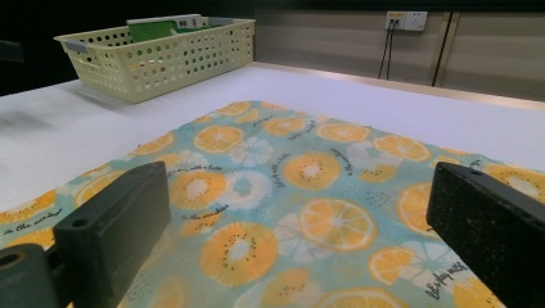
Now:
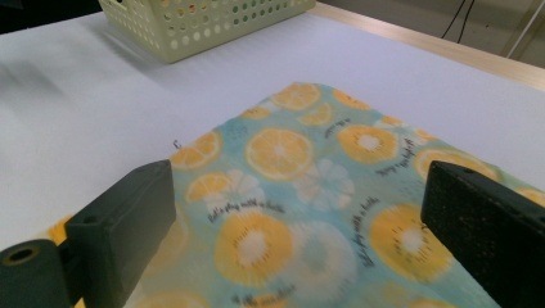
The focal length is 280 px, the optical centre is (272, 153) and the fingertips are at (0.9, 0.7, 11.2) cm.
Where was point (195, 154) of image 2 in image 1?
[154, 145]
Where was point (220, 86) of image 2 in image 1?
[175, 111]
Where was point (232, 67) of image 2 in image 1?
[185, 101]
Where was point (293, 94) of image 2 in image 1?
[231, 107]
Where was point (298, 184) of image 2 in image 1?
[232, 153]
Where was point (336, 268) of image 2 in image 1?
[258, 191]
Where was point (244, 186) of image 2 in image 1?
[192, 158]
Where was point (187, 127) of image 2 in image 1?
[148, 136]
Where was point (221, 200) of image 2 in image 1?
[174, 168]
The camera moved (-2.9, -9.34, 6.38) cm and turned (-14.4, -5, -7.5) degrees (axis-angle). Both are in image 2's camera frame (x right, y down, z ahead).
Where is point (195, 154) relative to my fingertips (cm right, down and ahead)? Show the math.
Same point in image 1: (154, 145)
Lens distortion: small
Corrected for the turn = (154, 145) rotated by (14.4, 5, 7.5) degrees = (184, 60)
Disparity in y = 60 - 154 = -94 px
Pixels from centre = 60 - 153 = -93 px
Depth = (focal length * move down - pixels from centre * move ahead) / disparity = (280 * (-9.34) - (-93) * 6.38) / (-94) = (-2615.2 - (-593.34)) / (-94) = -2021.86 / (-94) = 21.5 cm
Right of the camera = (x - centre x) * depth / focal length = (195 - 272) * 21.5 / 280 = -5.9 cm
Down from the camera = (y - centre y) * depth / focal length = (154 - 153) * 21.5 / 280 = 0.1 cm
Offset = (right, down, depth) - fingertips = (-5.9, 0.1, 21.5) - (0.9, 0.7, 11.2) = (-6.8, -0.6, 10.3) cm
Would the fingertips close on that exact spot? no
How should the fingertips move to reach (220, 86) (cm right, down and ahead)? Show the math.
Same point in image 1: (175, 111)
Lens distortion: small
Corrected for the turn = (175, 111) rotated by (14.4, 5, 7.5) degrees = (207, 25)
Disparity in y = 25 - 86 = -61 px
Pixels from centre = 25 - 153 = -128 px
Depth = (focal length * move down - pixels from centre * move ahead) / disparity = (280 * (-9.34) - (-128) * 6.38) / (-61) = (-2615.2 - (-816.64)) / (-61) = -1798.56 / (-61) = 29.5 cm
Right of the camera = (x - centre x) * depth / focal length = (220 - 272) * 29.5 / 280 = -5.5 cm
Down from the camera = (y - centre y) * depth / focal length = (86 - 153) * 29.5 / 280 = -7.1 cm
Offset = (right, down, depth) - fingertips = (-5.5, -7.1, 29.5) - (0.9, 0.7, 11.2) = (-6.4, -7.8, 18.3) cm
Would the fingertips close on that exact spot? no
